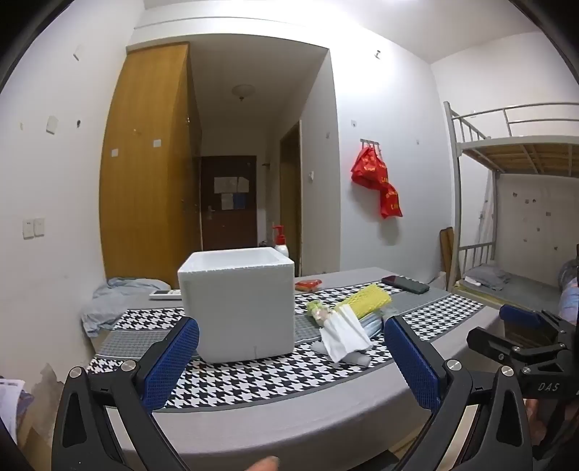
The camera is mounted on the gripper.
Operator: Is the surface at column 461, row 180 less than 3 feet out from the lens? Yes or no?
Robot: no
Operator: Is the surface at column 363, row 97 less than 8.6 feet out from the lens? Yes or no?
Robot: yes
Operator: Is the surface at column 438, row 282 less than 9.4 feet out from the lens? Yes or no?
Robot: yes
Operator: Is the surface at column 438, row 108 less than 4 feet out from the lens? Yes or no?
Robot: no
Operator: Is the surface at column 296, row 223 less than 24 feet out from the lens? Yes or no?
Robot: yes
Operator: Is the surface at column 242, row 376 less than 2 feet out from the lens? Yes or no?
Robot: yes
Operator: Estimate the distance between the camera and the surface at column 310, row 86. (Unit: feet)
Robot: 6.2 feet
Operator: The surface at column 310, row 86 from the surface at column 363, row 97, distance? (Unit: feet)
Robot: 2.2 feet
